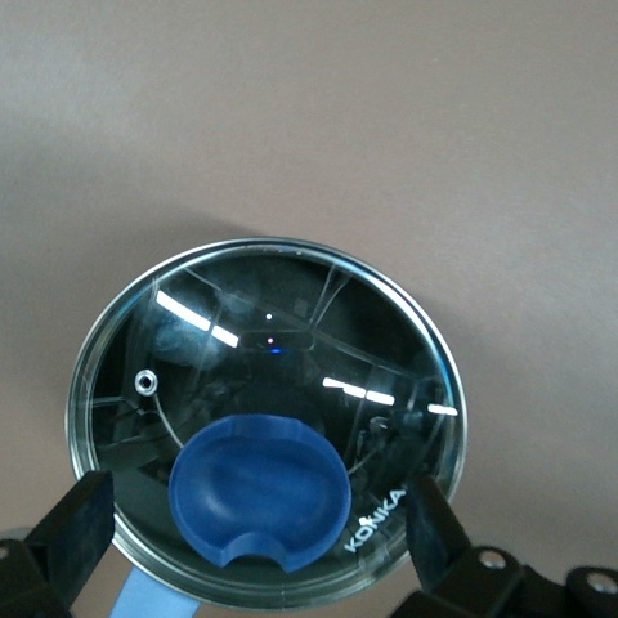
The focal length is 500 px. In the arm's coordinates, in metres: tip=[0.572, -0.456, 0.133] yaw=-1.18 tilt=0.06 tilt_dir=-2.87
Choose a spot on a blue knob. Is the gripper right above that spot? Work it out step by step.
Blue knob: at (256, 479)
Where the gripper would land: (262, 494)
Error right in the image ≈ -0.002 m
Error up in the image ≈ 0.005 m
Image right, in the arm's axes = (cos(yaw), sin(yaw)) = (cos(-1.18), sin(-1.18)) = (0.381, -0.925)
Image up, in the arm's axes = (-sin(yaw), cos(yaw)) = (0.925, 0.381)
Move = error right · image right + error up · image up = -0.002 · (0.381, -0.925) + 0.005 · (0.925, 0.381) = (0.004, 0.004) m
Goal = tip + move = (0.572, -0.456) + (0.004, 0.004) = (0.576, -0.452) m
Distance to move = √(0.004² + 0.004²) = 0.006 m
Lined up (within 0.02 m)? 0.006 < 0.02, so yes
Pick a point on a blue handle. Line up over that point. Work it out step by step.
Blue handle: at (144, 600)
Where the gripper would land: (262, 494)
Error right in the image ≈ -0.062 m
Error up in the image ≈ -0.082 m
Image right, in the arm's axes = (cos(yaw), sin(yaw)) = (cos(-1.18), sin(-1.18)) = (0.381, -0.925)
Image up, in the arm's axes = (-sin(yaw), cos(yaw)) = (0.925, 0.381)
Move = error right · image right + error up · image up = -0.062 · (0.381, -0.925) + (-0.082) · (0.925, 0.381) = (-0.099, 0.026) m
Goal = tip + move = (0.572, -0.456) + (-0.099, 0.026) = (0.473, -0.430) m
Distance to move = √((-0.099)² + 0.026²) = 0.102 m
Lined up to begin with (within 0.02 m)? 0.102 ≥ 0.02, so no
